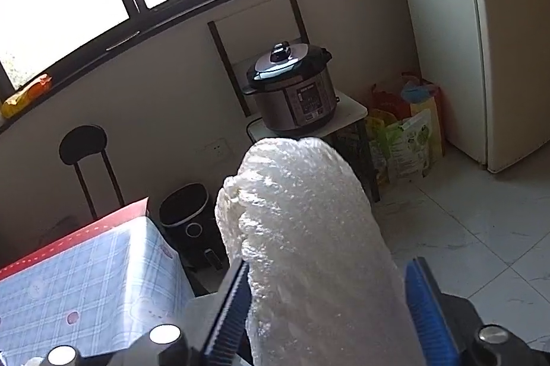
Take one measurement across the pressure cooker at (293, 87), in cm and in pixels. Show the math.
Physical size ~ 29.2 cm
Opposite edges: (245, 93), (332, 83)
Size in pixels = sqrt((332 - 245)**2 + (93 - 83)**2) = 88 px
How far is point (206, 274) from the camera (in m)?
1.43
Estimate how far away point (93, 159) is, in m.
1.30
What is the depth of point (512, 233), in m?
1.19
